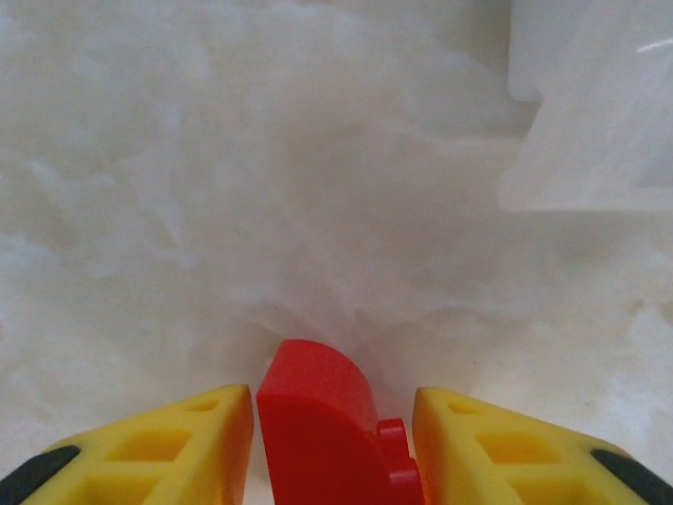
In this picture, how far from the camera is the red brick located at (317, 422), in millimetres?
66 mm
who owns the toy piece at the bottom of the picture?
i can't tell who owns it from a photo.
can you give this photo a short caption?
a red toy brick sits between two yellow gripper fingers above a pale, marbled surface.
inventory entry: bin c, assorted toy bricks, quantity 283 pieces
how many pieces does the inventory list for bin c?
it lists 283 pieces.
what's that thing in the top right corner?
it's part of a translucent whitish plastic object, maybe a container.
